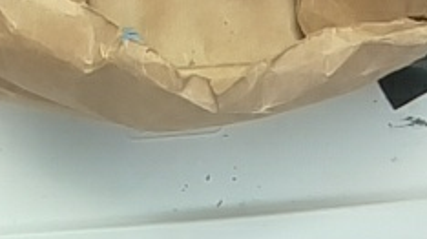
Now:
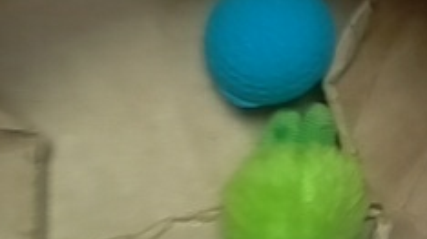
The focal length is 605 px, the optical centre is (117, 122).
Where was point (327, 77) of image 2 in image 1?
out of view
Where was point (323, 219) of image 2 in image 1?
out of view
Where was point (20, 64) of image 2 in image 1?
out of view
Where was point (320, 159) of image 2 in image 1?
out of view
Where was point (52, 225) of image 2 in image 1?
out of view
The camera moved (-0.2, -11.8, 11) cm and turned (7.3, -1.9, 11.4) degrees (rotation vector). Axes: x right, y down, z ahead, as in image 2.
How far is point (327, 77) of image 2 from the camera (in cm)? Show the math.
Same point in image 1: out of view, so can't triangulate
Depth ~ 19.0 cm
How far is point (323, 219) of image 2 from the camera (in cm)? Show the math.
Same point in image 1: out of view, so can't triangulate
Depth ~ 16.9 cm
